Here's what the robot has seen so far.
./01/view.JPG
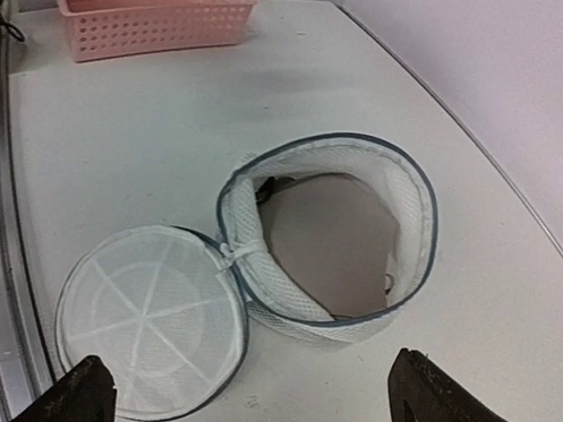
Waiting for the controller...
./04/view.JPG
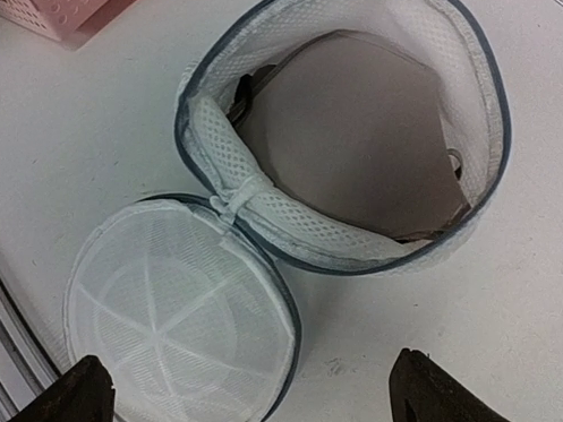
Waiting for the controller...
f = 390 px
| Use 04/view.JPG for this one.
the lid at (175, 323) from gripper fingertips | 12.1 centimeters. |
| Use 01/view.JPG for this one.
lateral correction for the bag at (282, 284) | Right. |
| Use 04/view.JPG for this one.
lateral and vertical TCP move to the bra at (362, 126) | Right: 5.8 centimeters, then up: 2.7 centimeters. |
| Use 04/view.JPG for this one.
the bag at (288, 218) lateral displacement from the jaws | Right: 1.7 centimeters. |
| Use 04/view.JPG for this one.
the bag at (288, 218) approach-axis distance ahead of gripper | 10.0 centimeters. |
